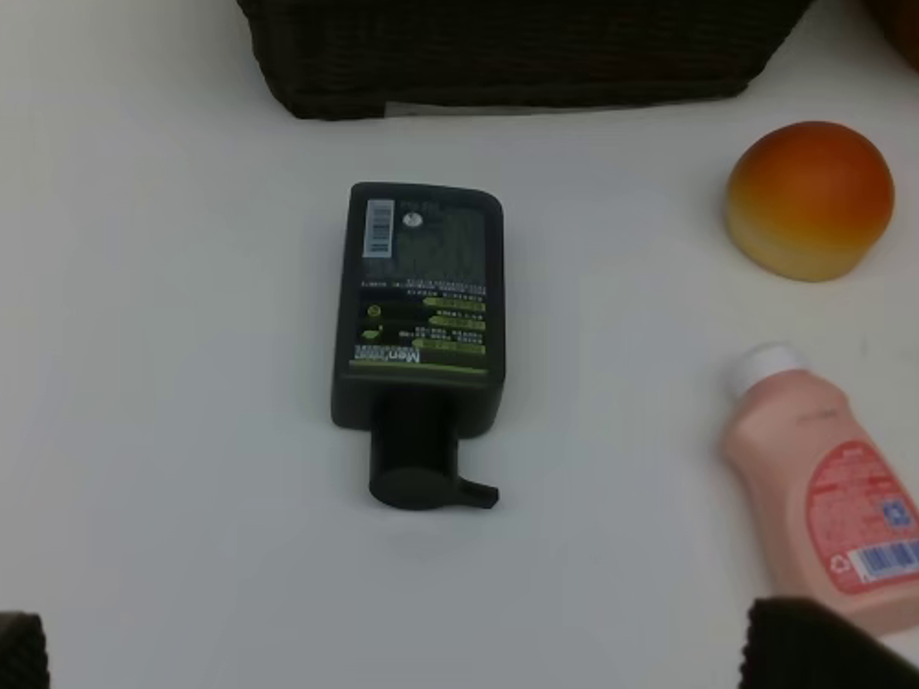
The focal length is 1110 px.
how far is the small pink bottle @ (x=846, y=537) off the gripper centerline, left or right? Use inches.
To line the gripper up with the small pink bottle @ (x=846, y=537), it needs to move 6.3 in to the right.

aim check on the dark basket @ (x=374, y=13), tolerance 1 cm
No

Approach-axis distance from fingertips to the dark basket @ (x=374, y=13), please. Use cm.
The dark basket @ (x=374, y=13) lies ahead of the gripper tips, along the gripper axis, by 38.8 cm.

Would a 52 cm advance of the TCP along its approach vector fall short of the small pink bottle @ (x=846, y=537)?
No

